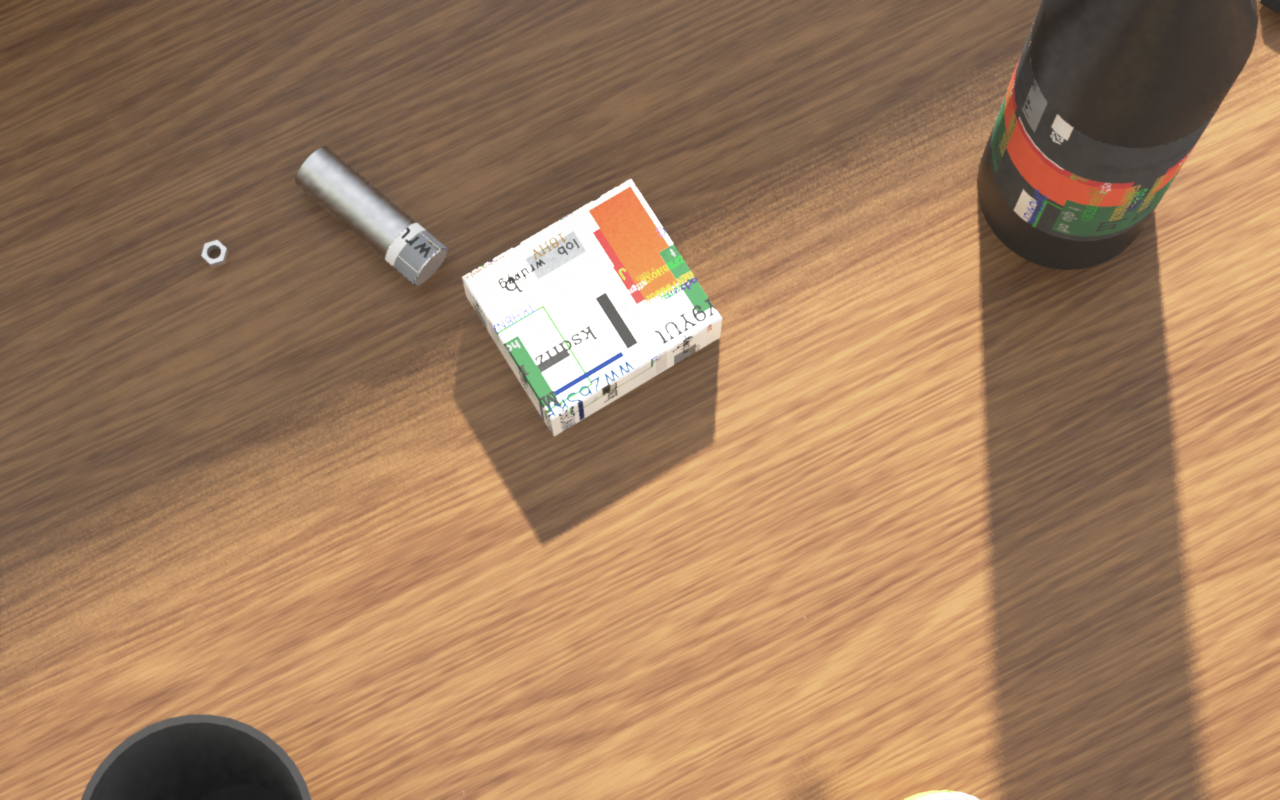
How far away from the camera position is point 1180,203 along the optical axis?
1035 millimetres

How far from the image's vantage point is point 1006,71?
1.051 metres

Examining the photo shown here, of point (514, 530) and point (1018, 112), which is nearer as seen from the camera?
point (1018, 112)

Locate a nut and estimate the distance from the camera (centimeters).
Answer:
(211,247), 102.9 centimeters

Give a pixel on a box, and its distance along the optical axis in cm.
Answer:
[592, 307], 99.4 cm

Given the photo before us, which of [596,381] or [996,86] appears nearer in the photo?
[596,381]

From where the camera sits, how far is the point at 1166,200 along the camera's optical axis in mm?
1035

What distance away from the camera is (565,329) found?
99.1 centimetres

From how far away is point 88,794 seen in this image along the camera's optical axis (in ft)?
2.854

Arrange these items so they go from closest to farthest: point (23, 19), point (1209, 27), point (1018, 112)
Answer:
point (1209, 27) < point (1018, 112) < point (23, 19)

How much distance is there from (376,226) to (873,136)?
21.9 centimetres

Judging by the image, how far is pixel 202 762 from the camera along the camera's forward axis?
0.930 m

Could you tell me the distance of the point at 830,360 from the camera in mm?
1018

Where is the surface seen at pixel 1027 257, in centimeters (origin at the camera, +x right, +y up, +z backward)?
(16.6, 6.1, -102.6)

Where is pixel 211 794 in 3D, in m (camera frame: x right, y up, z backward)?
(-0.174, -0.160, -0.970)

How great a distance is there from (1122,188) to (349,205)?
0.322m

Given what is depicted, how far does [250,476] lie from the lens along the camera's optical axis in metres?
1.007

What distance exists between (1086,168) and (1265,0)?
0.195m

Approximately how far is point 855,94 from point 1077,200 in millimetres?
141
